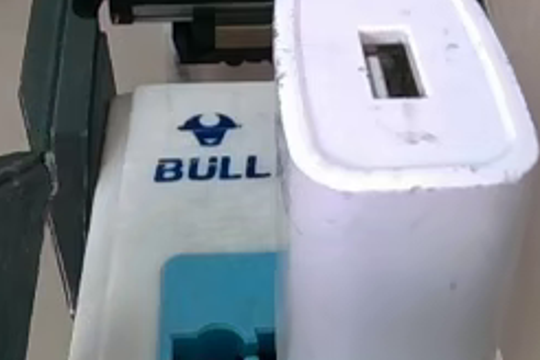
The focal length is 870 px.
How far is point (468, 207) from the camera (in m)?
0.077
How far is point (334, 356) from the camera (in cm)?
8.8
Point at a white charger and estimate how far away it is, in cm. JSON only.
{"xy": [405, 220], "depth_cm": 7.9}
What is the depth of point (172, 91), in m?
0.156
